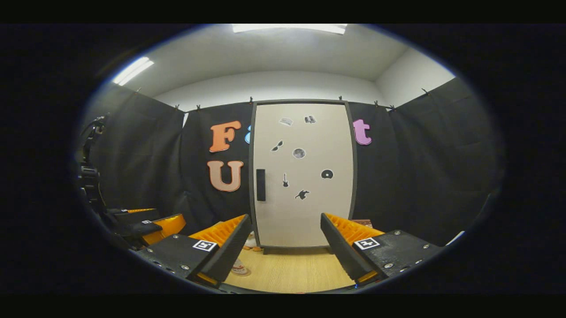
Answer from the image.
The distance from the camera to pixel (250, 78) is 5.2 feet.
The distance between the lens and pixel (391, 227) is 3.0 feet.
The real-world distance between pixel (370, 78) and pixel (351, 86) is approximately 1.8 feet.
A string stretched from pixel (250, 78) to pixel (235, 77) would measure 0.8 feet.
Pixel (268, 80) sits 5.2 feet from the camera.
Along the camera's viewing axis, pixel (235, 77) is 5.1 feet out.
